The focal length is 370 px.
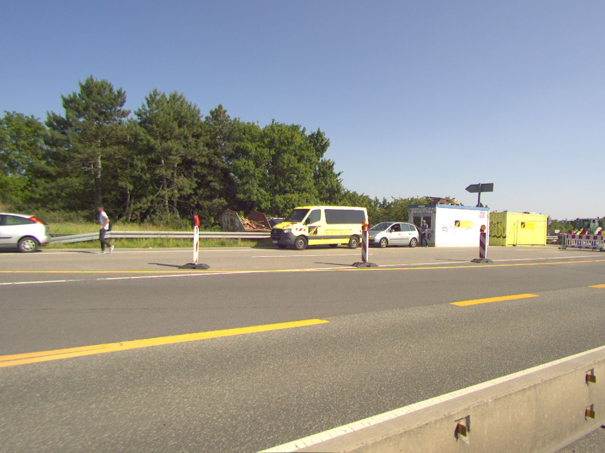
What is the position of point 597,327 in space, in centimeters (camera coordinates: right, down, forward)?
(466, 154, 591)

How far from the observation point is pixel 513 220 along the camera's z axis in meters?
30.1

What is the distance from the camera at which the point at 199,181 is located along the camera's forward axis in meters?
34.8

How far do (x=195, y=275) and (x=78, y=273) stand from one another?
2669mm

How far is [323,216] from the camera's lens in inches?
782

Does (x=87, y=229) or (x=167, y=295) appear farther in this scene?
(x=87, y=229)

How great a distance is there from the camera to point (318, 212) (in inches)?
775

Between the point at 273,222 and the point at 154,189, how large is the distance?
1674 cm

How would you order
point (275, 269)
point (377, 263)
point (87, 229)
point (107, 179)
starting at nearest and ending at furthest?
point (275, 269), point (377, 263), point (87, 229), point (107, 179)

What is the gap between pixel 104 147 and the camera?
2972 cm

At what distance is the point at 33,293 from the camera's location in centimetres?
681

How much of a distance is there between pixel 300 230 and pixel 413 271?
8.61m

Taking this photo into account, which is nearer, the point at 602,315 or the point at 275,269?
the point at 602,315

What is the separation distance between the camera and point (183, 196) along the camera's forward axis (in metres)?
33.5

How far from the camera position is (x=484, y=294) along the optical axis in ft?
27.8

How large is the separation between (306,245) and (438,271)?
1001cm

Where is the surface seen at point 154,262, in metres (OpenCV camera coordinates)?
(-4.44, 1.04, 11.10)

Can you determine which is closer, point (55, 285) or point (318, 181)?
point (55, 285)

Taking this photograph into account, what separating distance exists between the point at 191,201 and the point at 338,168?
14.1 meters

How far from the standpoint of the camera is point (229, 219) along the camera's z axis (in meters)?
22.7

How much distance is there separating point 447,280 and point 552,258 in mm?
10065

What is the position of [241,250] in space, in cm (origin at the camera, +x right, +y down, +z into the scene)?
(-261, 99, 1587)

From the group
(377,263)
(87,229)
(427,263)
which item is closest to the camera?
(377,263)
